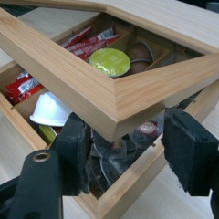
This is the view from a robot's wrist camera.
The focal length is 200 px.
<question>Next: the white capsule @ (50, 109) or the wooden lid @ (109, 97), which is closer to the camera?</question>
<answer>wooden lid</answer>
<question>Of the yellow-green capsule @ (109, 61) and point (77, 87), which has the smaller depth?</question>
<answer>point (77, 87)</answer>
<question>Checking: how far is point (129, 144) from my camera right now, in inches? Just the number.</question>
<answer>8.1</answer>
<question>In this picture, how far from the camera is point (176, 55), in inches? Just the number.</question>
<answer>10.6</answer>
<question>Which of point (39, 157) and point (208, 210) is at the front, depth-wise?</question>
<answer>point (39, 157)</answer>
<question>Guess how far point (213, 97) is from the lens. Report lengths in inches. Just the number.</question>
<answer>8.7</answer>
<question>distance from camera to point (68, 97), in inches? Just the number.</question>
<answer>3.7</answer>
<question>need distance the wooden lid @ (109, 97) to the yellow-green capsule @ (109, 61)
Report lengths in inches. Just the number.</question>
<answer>6.9</answer>
